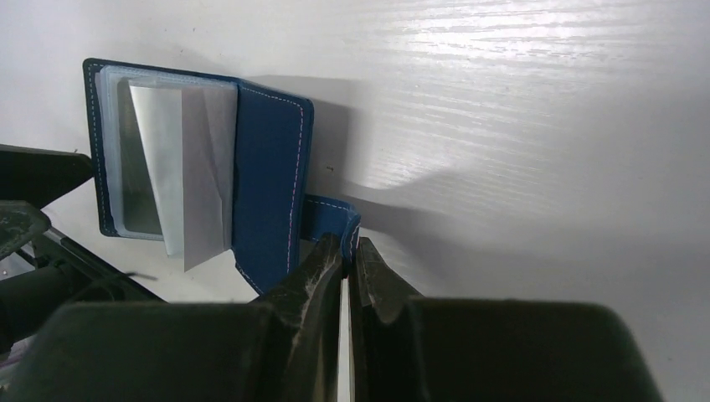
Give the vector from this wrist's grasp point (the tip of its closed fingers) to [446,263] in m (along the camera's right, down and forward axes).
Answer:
(0.042, 0.009, 0.002)

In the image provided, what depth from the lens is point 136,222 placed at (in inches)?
8.06

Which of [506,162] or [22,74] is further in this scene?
[22,74]

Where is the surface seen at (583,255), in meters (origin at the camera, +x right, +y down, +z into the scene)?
(0.079, 0.019, 0.123)

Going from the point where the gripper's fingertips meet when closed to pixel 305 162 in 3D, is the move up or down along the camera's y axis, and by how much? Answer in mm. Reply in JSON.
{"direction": "up", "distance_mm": 34}

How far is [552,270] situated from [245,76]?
0.170 meters

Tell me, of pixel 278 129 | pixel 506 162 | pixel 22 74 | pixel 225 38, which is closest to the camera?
pixel 506 162

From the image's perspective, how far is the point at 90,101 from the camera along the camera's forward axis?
190 mm

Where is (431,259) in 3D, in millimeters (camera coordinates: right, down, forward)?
(34, 26, 155)

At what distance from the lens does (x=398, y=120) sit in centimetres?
15.0

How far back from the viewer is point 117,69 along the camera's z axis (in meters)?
0.185

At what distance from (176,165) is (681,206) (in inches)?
7.71

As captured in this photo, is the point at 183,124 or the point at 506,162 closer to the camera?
the point at 506,162

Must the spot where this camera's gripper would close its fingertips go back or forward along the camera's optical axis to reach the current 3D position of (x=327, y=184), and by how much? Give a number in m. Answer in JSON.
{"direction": "forward", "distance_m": 0.028}

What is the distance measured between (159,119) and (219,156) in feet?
0.104

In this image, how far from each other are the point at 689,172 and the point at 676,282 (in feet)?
0.113

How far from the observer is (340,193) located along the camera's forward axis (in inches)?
6.88

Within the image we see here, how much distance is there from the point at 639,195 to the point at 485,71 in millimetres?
63

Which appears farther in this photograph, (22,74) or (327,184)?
(22,74)

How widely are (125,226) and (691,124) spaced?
25.5cm

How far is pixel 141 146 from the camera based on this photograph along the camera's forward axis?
0.188 meters

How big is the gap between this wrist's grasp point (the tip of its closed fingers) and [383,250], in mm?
26

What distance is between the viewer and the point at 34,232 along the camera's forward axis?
15.7 cm

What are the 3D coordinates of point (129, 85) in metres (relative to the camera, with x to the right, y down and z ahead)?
(-0.114, -0.058, 0.183)

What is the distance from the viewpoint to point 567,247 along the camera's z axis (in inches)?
4.91

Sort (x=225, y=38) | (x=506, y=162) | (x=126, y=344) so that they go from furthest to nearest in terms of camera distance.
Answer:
(x=225, y=38), (x=506, y=162), (x=126, y=344)

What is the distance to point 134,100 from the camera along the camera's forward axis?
0.547ft
